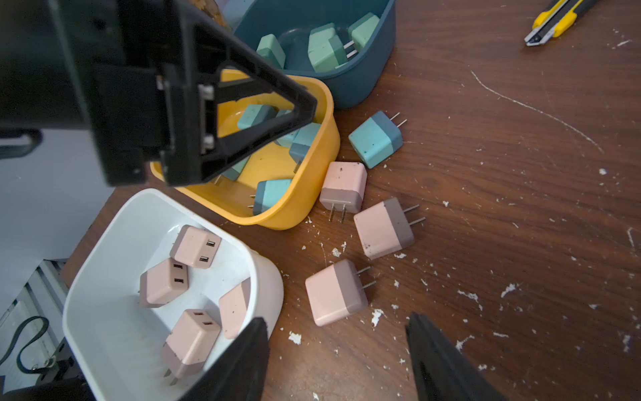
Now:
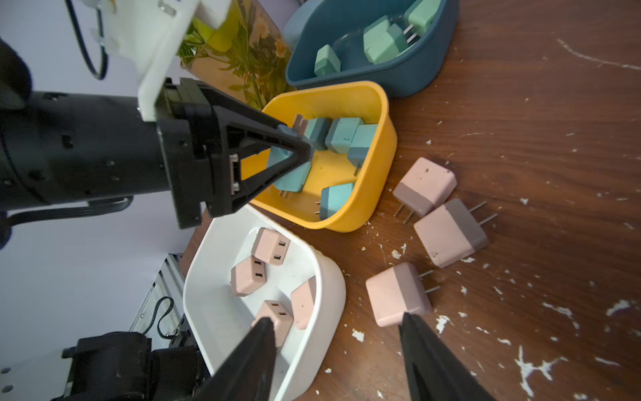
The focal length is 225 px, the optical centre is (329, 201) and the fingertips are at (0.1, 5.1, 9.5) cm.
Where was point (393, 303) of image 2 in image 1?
[332, 301]
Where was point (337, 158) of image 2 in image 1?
[278, 151]
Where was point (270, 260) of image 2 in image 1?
[195, 263]
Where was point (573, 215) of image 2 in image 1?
[479, 216]
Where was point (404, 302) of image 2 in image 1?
[343, 299]
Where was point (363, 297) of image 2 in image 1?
[301, 297]
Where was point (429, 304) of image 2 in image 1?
[366, 299]
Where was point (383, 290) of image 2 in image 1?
[323, 288]
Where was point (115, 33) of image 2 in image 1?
out of view
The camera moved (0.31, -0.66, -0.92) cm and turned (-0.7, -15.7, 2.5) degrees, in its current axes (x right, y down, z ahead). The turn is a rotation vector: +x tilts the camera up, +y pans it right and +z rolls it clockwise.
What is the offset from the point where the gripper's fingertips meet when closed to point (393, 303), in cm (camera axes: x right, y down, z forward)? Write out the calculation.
In image 1: (332, 301)
Lens distortion: small
With the camera's turn undone = (332, 301) rotated by (0.7, 15.7, -2.5) degrees = (400, 301)
Parallax in x = 400 - 393 = 7 px, too small to triangulate
Depth by eye ≈ 20.0 cm
Right of the camera ≈ 5.6 cm
Down from the camera ≈ 8.4 cm
From the fingertips = (right, down, depth) - fingertips = (5.6, 8.4, 20.0) - (0.1, 5.1, 9.5) = (5.5, 3.3, 10.5) cm
Between the fingers? no
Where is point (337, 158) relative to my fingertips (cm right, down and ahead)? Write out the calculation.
In image 1: (278, 151)
Lens distortion: small
With the camera's turn undone = (278, 151) rotated by (0.7, 15.7, -2.5) degrees = (338, 150)
Parallax in y = 150 - 158 = -8 px, too small to triangulate
Depth by eye ≈ 33.9 cm
Right of the camera ≈ 1.1 cm
Down from the camera ≈ -6.0 cm
From the fingertips = (right, down, depth) - fingertips = (1.1, -6.0, 33.9) - (0.1, 5.1, 9.5) = (1.0, -11.1, 24.4) cm
Between the fingers? no
